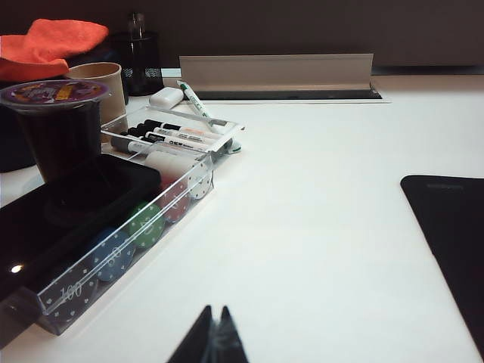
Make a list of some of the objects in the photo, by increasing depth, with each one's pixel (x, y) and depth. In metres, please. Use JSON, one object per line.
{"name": "poker chip", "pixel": [76, 296], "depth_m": 0.243}
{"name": "black smartphone", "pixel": [38, 228], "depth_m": 0.248}
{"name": "poker chip", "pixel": [120, 260], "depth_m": 0.275}
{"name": "dark jelly cup", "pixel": [59, 120], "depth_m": 0.295}
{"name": "poker chip", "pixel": [152, 234], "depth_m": 0.303}
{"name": "poker chip", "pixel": [176, 197], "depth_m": 0.321}
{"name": "clear plastic tray", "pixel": [187, 175], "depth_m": 0.328}
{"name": "black tablet", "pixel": [449, 211], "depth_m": 0.329}
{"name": "white green pen", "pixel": [234, 147], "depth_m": 0.450}
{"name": "brown paper cup", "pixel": [113, 107], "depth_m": 0.463}
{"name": "marker pen", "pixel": [141, 130], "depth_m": 0.472}
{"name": "orange cloth", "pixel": [41, 53], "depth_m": 0.476}
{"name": "marker pen", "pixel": [149, 122], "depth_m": 0.491}
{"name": "black mesh pen holder", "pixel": [139, 58], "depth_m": 0.613}

